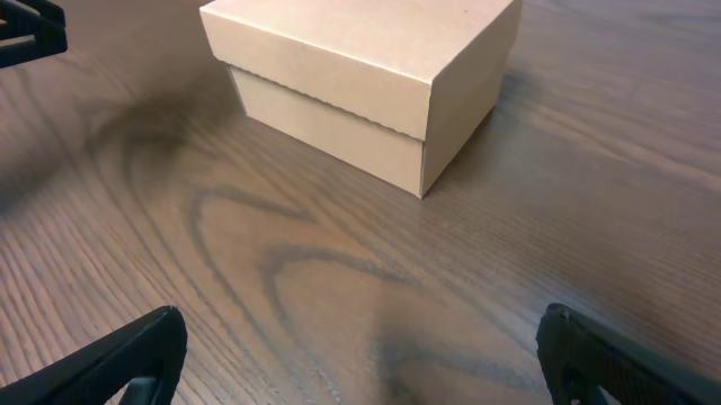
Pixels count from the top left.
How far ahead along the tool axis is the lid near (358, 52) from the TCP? The lid near (358, 52): 6.1 inches.
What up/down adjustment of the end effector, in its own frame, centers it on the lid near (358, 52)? You'd move 2.4 inches up.
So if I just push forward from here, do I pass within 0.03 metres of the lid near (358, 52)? No
